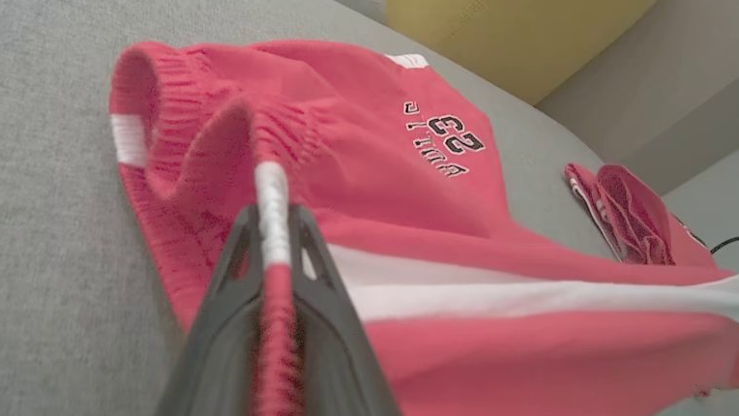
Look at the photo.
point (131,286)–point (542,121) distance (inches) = 23.4
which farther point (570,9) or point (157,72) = point (570,9)
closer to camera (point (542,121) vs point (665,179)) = point (542,121)
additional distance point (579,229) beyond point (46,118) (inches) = 11.1
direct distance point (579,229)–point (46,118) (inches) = 16.1
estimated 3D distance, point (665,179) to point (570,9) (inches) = 15.9
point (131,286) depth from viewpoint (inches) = 5.9
